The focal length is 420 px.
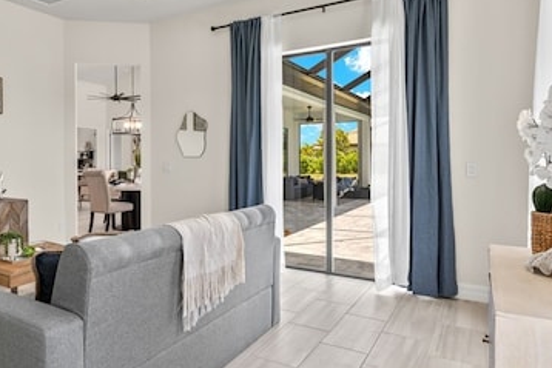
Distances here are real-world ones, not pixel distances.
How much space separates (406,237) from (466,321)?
82cm

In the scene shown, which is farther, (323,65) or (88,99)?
(88,99)

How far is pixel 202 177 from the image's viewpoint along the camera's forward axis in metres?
5.06

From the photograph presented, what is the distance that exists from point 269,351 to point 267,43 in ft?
10.2

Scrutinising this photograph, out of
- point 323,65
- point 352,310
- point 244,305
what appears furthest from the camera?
point 323,65

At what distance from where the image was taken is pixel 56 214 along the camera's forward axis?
498 cm

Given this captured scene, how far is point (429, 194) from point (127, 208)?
4.47 metres

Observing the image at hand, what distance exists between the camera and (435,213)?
3.81 metres

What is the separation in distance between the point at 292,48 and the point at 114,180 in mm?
4760

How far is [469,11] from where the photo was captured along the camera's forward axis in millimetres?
3721

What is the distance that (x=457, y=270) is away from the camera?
3.87m

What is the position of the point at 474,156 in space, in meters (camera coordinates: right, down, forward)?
(1.57, -0.24, 3.78)

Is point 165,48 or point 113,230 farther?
point 113,230

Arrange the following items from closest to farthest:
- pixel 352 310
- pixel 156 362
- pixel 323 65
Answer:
pixel 156 362
pixel 352 310
pixel 323 65

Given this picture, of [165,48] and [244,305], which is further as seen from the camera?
[165,48]

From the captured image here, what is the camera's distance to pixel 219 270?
7.10 feet

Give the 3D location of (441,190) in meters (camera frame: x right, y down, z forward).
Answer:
(1.33, 0.04, 3.80)

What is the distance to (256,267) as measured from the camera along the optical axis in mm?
2712

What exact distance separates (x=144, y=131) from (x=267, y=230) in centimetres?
318

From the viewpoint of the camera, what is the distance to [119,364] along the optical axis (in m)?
1.61

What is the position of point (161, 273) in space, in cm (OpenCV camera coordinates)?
(-51, 39, 179)

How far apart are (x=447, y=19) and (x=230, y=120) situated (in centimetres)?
227

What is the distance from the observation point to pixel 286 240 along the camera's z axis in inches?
189
